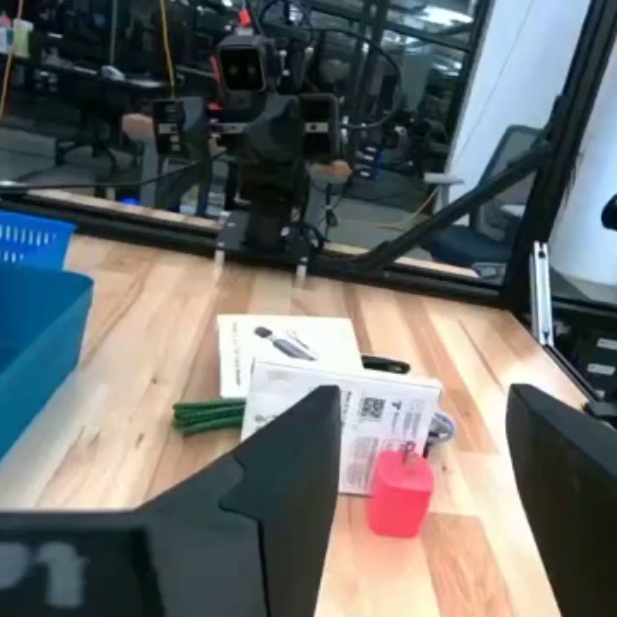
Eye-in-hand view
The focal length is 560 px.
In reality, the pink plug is 3.6 cm wide.
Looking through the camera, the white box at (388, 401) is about 33.1 cm away.
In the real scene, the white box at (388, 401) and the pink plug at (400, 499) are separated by 5.6 cm, point to point.
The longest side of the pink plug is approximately 5.4 cm.
